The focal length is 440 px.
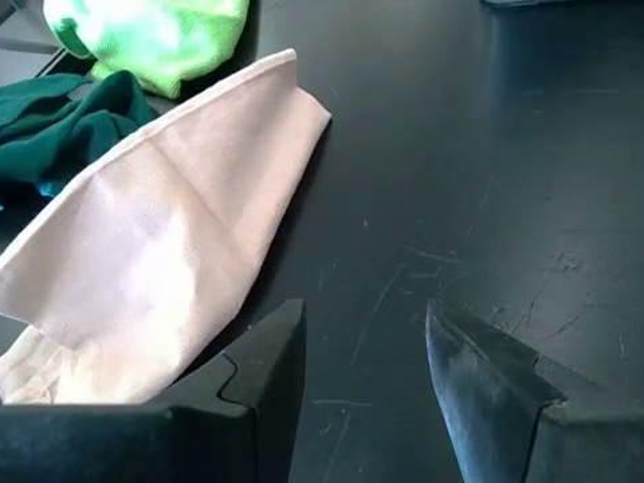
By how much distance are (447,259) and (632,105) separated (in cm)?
13.3

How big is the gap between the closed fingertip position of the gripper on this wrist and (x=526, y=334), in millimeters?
108

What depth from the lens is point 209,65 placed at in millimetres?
358

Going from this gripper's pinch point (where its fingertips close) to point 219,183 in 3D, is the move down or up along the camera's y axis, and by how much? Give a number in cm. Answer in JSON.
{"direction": "up", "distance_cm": 5.2}

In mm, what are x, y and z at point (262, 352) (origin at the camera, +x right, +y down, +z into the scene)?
(-10, 19, 75)

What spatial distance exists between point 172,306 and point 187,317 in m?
0.01

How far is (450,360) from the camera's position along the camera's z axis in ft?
0.29

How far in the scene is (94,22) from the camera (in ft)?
1.23

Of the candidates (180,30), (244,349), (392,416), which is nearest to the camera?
(244,349)

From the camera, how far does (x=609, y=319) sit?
17.7cm

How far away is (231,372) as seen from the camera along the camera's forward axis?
0.221ft

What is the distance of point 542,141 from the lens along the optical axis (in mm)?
233

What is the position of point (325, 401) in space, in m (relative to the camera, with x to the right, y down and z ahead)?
(0.002, 0.073, 0.196)

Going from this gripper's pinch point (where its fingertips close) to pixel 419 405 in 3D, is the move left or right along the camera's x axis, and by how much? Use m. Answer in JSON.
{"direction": "right", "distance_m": 0.029}

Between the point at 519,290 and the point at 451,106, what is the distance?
12.8 centimetres

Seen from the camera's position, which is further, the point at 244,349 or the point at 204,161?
the point at 204,161

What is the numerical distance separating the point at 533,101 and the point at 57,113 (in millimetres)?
349

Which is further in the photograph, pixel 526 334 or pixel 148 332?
pixel 148 332

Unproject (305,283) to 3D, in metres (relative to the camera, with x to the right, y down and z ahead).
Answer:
(-0.009, 0.023, 0.232)

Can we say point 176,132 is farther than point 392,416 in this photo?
Yes

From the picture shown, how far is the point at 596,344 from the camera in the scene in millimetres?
174

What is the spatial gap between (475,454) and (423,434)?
0.11 m

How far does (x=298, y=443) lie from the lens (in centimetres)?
19.0

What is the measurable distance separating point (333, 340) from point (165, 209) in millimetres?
107

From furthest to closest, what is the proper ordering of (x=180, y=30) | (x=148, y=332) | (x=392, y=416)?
(x=180, y=30)
(x=148, y=332)
(x=392, y=416)

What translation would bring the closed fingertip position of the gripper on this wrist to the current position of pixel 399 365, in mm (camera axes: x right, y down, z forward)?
(22, 36, 85)

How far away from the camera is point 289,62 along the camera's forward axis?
27.5 cm
